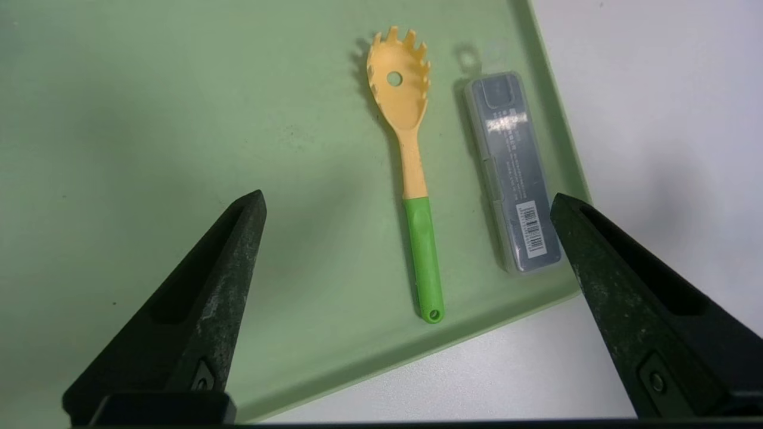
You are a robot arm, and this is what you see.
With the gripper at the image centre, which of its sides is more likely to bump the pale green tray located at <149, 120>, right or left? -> left
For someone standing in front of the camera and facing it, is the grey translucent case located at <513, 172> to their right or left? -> left
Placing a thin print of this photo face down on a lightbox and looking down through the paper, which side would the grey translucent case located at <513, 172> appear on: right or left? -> left
